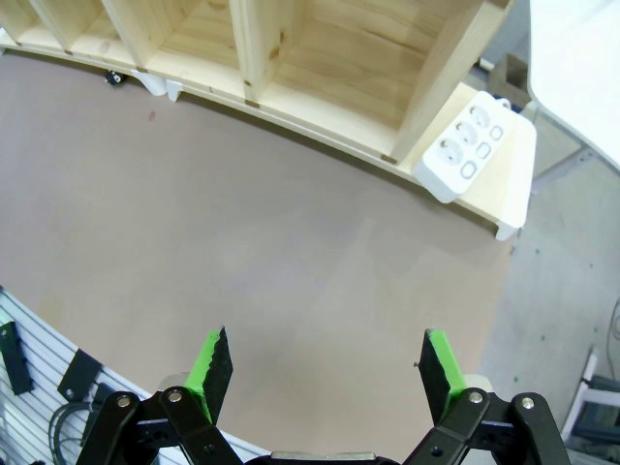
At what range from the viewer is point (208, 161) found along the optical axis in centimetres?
47.9

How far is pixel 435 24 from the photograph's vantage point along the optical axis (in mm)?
382

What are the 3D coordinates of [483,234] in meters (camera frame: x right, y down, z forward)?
(0.259, -0.008, 0.486)

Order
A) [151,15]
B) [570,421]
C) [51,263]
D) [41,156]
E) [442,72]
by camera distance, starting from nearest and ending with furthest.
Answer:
1. [442,72]
2. [151,15]
3. [51,263]
4. [41,156]
5. [570,421]

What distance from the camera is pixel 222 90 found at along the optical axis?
1.404 ft

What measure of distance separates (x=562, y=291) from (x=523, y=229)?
0.38 metres

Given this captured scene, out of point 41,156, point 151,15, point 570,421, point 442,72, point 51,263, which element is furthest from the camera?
point 570,421

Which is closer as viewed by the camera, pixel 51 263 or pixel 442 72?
pixel 442 72

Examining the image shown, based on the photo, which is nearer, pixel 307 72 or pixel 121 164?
pixel 307 72

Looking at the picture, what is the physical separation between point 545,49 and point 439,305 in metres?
0.67

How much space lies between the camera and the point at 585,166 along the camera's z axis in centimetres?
157.8

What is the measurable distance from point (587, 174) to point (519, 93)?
678 millimetres

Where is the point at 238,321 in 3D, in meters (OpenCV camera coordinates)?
(-0.092, 0.103, 0.435)

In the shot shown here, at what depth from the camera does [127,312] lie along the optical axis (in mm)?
425

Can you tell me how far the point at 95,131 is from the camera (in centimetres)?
47.9

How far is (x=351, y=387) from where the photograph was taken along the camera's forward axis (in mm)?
426

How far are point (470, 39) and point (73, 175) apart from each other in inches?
21.77

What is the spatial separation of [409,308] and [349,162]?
220 millimetres

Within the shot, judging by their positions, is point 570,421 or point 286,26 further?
point 570,421

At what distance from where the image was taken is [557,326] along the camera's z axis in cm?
135.9

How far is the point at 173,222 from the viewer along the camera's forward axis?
45.7 centimetres

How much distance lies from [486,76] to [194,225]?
1845mm

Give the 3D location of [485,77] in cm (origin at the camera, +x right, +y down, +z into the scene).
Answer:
(95.7, -89.4, 162.3)
